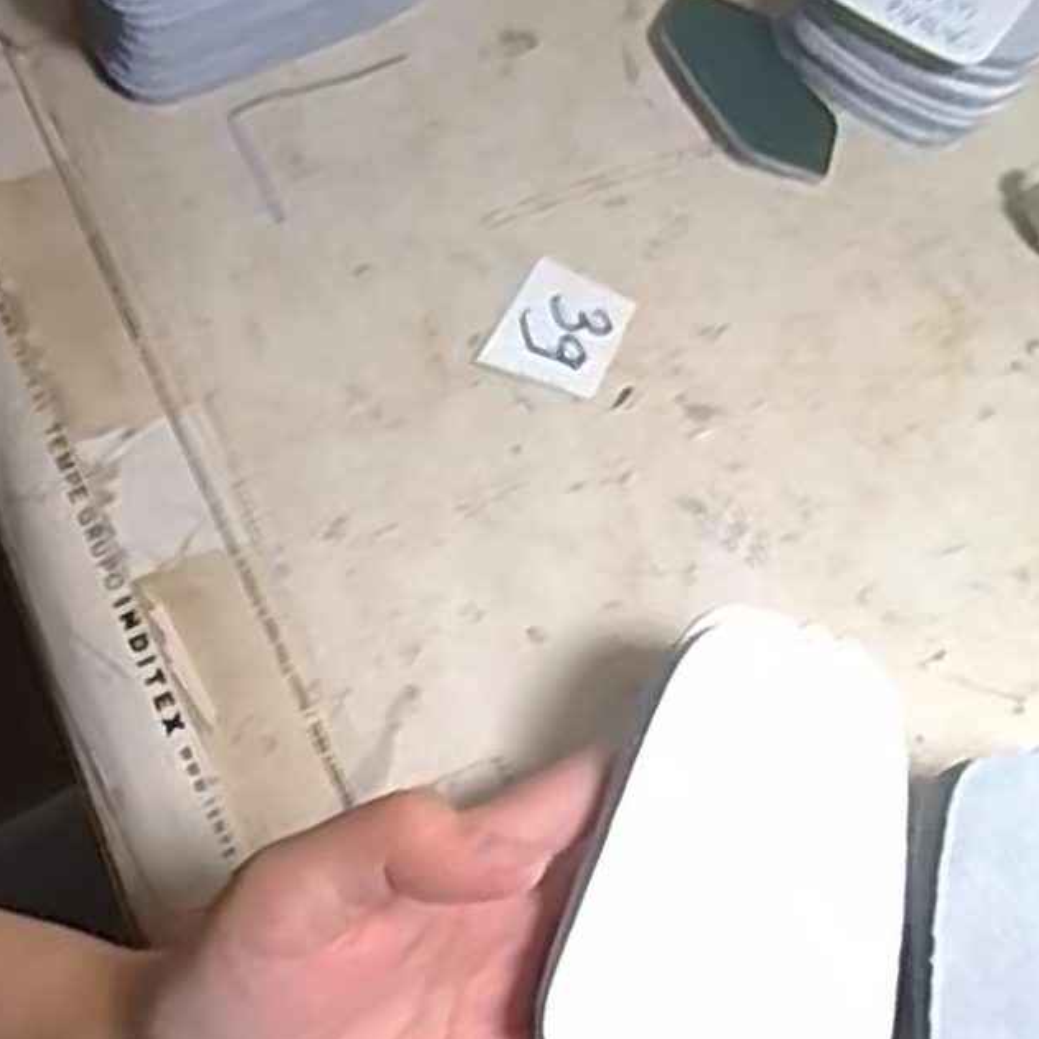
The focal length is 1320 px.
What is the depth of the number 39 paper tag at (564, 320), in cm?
37.1
